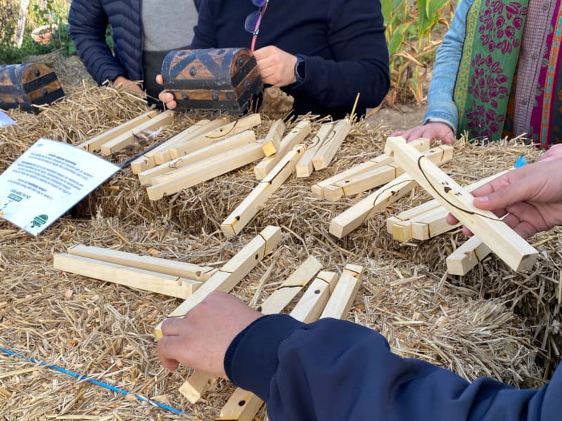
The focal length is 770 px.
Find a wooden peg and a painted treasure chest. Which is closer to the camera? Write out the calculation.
Wooden peg: pixel (465, 206), depth ≈ 109.3 cm
Painted treasure chest: pixel (212, 78), depth ≈ 158.4 cm
Compare the depths: 109.3 < 158.4
Closer: wooden peg
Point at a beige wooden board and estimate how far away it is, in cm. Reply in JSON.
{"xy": [265, 308], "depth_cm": 107.8}
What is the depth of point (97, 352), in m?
1.05
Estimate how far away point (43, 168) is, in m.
1.49
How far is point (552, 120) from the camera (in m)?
1.62
